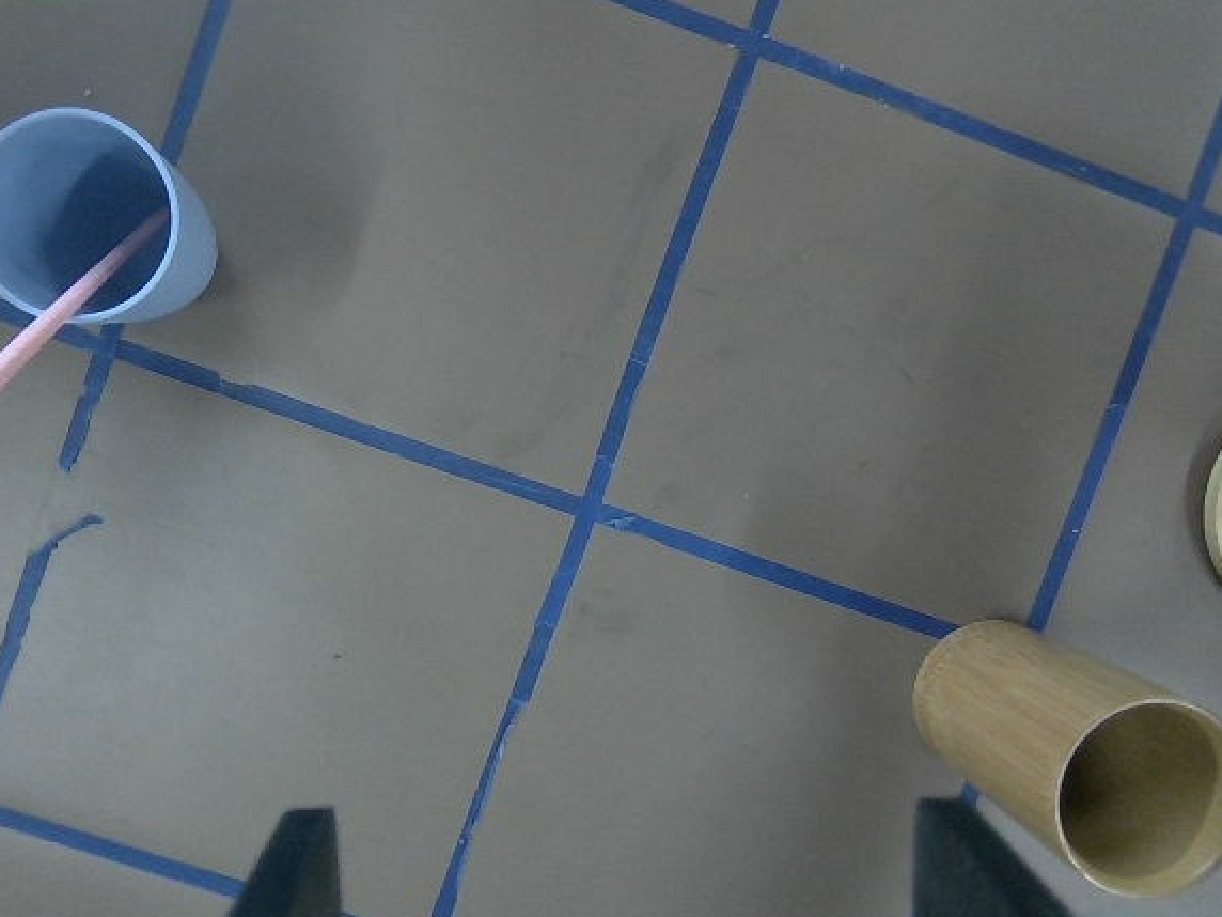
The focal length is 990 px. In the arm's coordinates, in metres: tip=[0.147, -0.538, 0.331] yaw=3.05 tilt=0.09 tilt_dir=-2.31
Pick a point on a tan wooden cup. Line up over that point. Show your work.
Tan wooden cup: pixel (1101, 759)
Where the gripper would land: (537, 561)
Offset right in the image ≈ 0.257 m
Offset up in the image ≈ -0.093 m
Image right, in the arm's axes = (cos(yaw), sin(yaw)) = (cos(3.05), sin(3.05)) = (-0.996, 0.091)
Image up, in the arm's axes = (-sin(yaw), cos(yaw)) = (-0.091, -0.996)
Move = offset right × image right + offset up × image up = 0.257 × (-0.996, 0.091) + (-0.093) × (-0.091, -0.996) = (-0.248, 0.116) m
New position = tip + move = (0.147, -0.538) + (-0.248, 0.116) = (-0.101, -0.422) m
Length of the move = √((-0.248)² + 0.116²) = 0.274 m
Lined up before the move (within 0.02 m)? 0.274 ≥ 0.02, so no
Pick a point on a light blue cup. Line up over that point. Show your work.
Light blue cup: pixel (65, 180)
Where the gripper would land: (537, 561)
Offset right in the image ≈ -0.199 m
Offset up in the image ≈ 0.176 m
Image right, in the arm's axes = (cos(yaw), sin(yaw)) = (cos(3.05), sin(3.05)) = (-0.996, 0.091)
Image up, in the arm's axes = (-sin(yaw), cos(yaw)) = (-0.091, -0.996)
Move = offset right × image right + offset up × image up = -0.199 × (-0.996, 0.091) + 0.176 × (-0.091, -0.996) = (0.182, -0.193) m
New position = tip + move = (0.147, -0.538) + (0.182, -0.193) = (0.329, -0.731) m
Length of the move = √(0.182² + (-0.193)²) = 0.265 m
Lined up before the move (within 0.02 m)? 0.265 ≥ 0.02, so no
